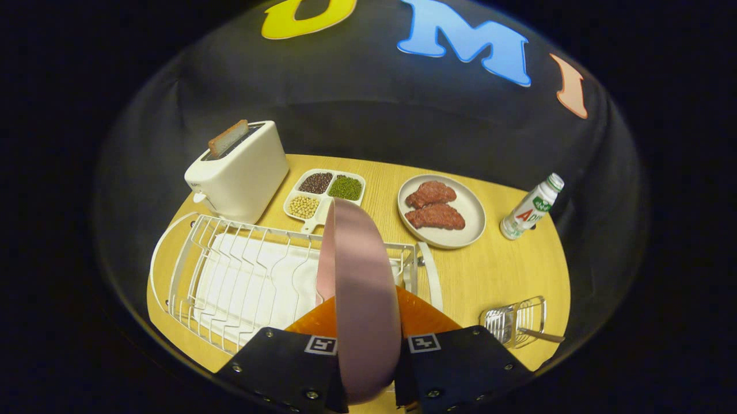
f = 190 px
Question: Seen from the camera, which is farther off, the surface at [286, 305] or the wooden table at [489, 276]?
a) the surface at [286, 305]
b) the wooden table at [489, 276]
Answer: b

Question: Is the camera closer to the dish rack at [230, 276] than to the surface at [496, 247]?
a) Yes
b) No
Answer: a

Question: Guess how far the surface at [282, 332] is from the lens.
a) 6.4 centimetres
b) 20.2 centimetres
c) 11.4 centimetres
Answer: a

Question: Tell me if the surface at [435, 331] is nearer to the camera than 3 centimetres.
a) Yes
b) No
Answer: b

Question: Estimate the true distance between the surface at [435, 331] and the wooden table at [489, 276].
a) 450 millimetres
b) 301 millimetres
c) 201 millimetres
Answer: b

